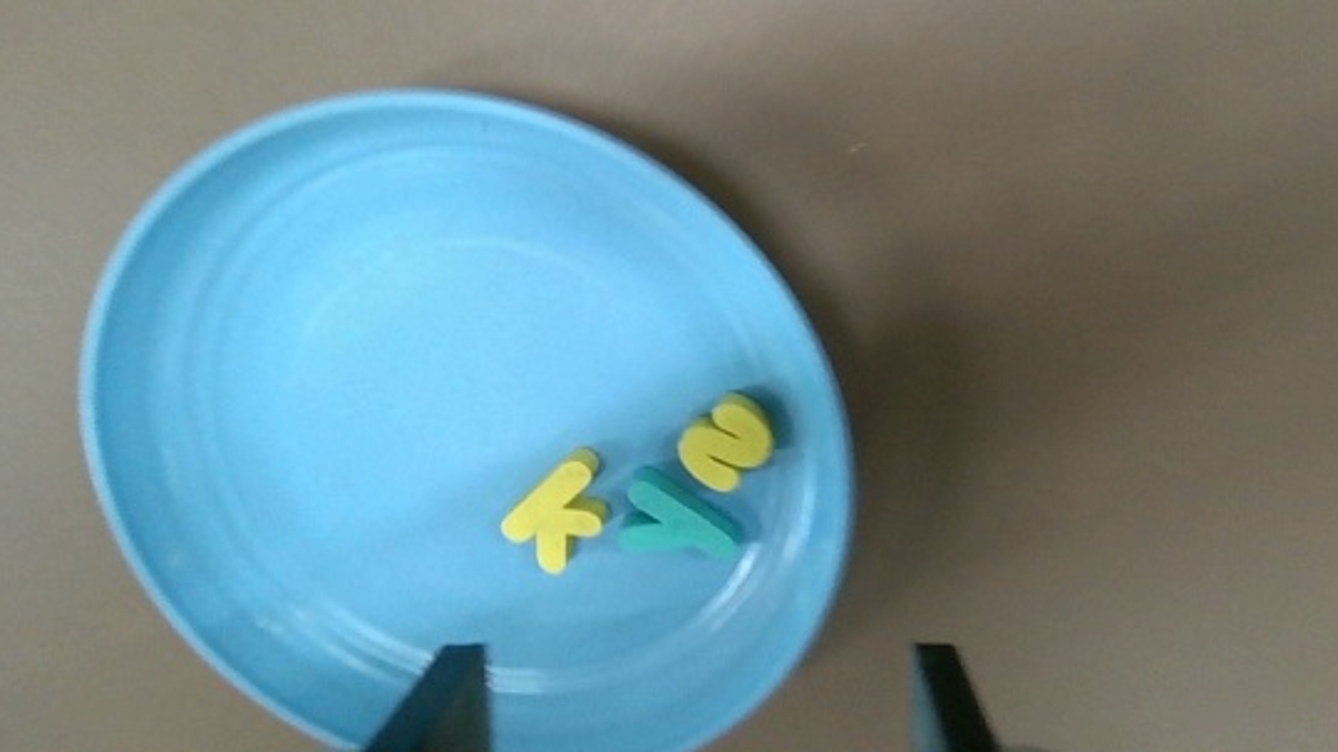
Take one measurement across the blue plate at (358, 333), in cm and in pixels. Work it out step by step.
Real size ≈ 19.6 cm
Edges: (86, 337), (850, 534)
Size in pixels = √((850 − 86)² + (534 − 337)²) = 789 px
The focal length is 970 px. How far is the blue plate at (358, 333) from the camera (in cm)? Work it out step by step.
Distance = focal length × real size / size in pixels = 970 × 19.6 / 789 = 24.1 cm
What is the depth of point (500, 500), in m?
0.262
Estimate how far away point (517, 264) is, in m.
0.240
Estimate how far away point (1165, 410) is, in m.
0.247
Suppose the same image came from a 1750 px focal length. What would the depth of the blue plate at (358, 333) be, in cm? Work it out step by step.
Distance = focal length × real size / size in pixels = 1750 × 19.6 / 789 = 43.5 cm
